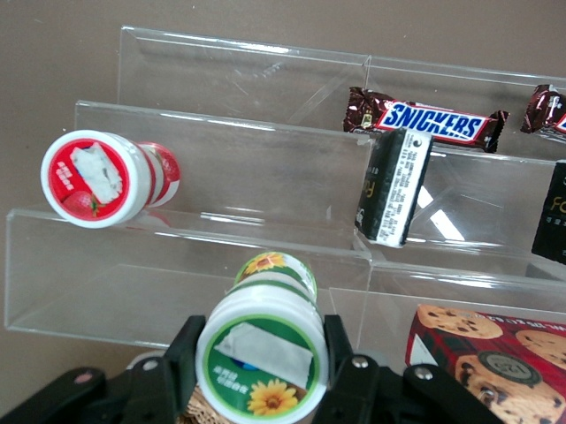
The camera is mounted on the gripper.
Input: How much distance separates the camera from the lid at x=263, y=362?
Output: 13.2 cm
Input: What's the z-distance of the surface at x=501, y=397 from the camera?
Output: 13.6 cm
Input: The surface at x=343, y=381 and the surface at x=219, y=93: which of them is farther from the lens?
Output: The surface at x=219, y=93
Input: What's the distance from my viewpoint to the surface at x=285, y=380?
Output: 13.3 cm
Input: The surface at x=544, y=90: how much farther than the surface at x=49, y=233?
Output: 8.7 cm
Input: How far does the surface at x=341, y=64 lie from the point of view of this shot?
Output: 34.1 cm
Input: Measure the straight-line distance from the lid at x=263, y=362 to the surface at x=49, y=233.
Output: 17.4 cm
